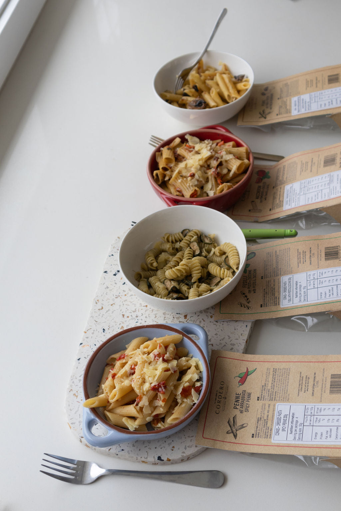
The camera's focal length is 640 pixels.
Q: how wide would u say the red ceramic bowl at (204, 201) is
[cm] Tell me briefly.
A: About 13.7cm across.
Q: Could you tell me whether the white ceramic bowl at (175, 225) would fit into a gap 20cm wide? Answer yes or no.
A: yes
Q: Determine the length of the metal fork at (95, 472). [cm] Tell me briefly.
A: Roughly 18.1cm at its longest.
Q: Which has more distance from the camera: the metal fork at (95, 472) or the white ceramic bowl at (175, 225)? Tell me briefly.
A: The white ceramic bowl is further away.
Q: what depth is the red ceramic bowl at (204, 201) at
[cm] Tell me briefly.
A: It's 81.0cm away.
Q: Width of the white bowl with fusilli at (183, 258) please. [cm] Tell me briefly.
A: Probably around 15.0cm.
